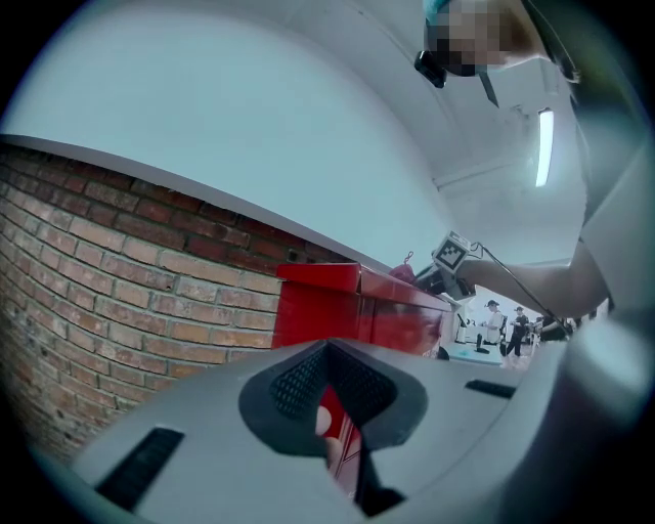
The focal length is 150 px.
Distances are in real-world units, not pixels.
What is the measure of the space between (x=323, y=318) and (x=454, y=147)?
7.953 ft

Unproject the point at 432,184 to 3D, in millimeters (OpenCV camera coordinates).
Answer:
(1257, -942, 1546)

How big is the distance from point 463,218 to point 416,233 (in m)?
2.378

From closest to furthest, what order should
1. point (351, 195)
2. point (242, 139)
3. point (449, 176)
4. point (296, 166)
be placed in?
1. point (242, 139)
2. point (296, 166)
3. point (351, 195)
4. point (449, 176)

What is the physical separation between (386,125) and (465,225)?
8.696ft

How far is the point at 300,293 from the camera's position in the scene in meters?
0.212

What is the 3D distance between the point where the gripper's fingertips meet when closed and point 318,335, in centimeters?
5.6

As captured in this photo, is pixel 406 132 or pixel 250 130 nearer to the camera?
pixel 250 130

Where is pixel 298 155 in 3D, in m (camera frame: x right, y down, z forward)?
(-0.094, -0.337, 0.423)

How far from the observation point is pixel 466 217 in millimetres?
2215

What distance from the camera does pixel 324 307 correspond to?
16.1 centimetres

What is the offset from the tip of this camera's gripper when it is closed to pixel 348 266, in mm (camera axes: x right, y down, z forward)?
(9, -50, 16)

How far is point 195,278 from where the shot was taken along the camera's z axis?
0.339m

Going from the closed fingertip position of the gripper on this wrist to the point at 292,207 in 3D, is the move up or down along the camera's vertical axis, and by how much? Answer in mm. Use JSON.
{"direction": "up", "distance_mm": 203}

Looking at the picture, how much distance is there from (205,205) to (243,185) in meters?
0.161

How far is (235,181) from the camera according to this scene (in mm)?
308

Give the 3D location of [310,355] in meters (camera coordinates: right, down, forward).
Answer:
(-0.011, 0.058, 0.087)

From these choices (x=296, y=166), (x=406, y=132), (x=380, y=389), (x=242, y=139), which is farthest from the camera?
(x=406, y=132)

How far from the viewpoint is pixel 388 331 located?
0.154 meters

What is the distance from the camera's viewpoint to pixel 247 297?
1.387ft

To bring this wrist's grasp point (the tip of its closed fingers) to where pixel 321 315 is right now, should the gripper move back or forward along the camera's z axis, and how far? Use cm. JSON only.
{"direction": "forward", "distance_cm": 5.1}

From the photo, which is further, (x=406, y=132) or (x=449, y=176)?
(x=449, y=176)

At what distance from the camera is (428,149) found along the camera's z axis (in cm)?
145.9

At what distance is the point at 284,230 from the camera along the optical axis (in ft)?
1.698

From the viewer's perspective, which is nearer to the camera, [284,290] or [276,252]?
[284,290]

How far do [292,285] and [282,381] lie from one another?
7.10 inches

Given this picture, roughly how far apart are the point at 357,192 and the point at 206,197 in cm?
51.8
